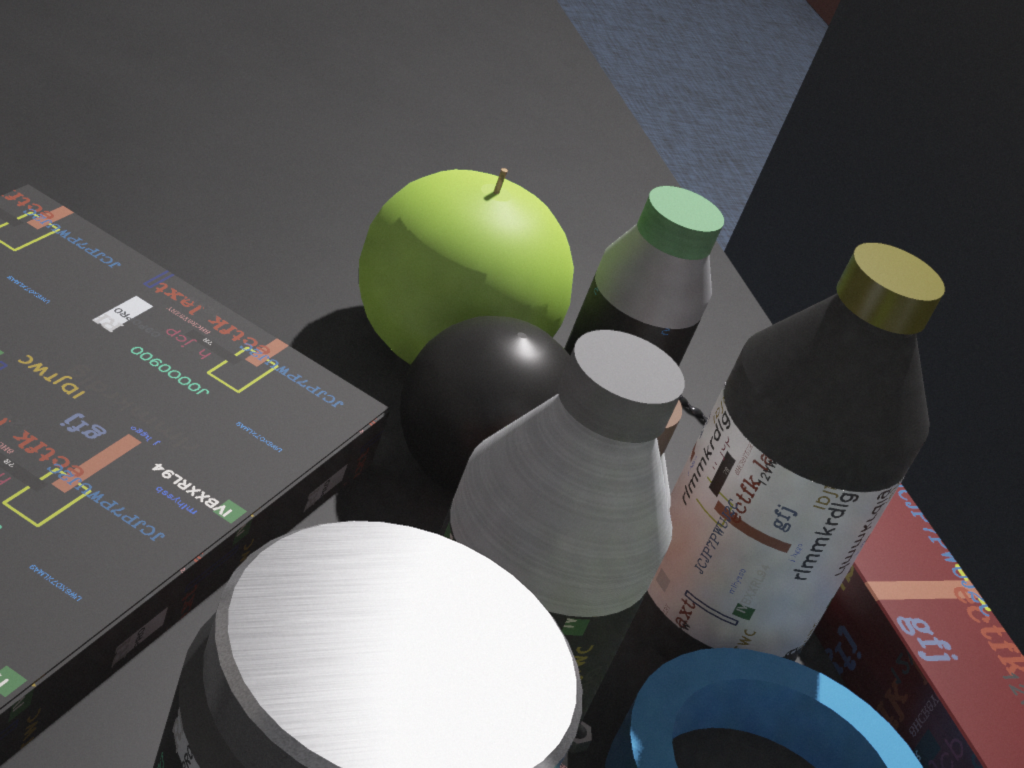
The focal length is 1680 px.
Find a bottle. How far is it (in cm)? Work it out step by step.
Pixel: (796, 465)
Opposite edges: (706, 648), (905, 251)
Size in the image = sqrt((905 - 706)^2 + (648 - 251)^2) = 444 px
Actual size: about 14.8 cm
Distance from the camera = focal length * actual size / size in the image = 1680 * 14.8 / 444 = 56.0 cm
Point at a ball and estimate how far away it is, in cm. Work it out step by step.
Pixel: (474, 389)
Opposite edges: (409, 448), (535, 326)
Size in the image = sqrt((535 - 409)^2 + (448 - 326)^2) = 175 px
Actual size: about 6.1 cm
Distance from the camera = focal length * actual size / size in the image = 1680 * 6.1 / 175 = 58.6 cm
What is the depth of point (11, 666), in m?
0.453
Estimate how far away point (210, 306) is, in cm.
61.1
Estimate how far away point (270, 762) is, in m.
0.300
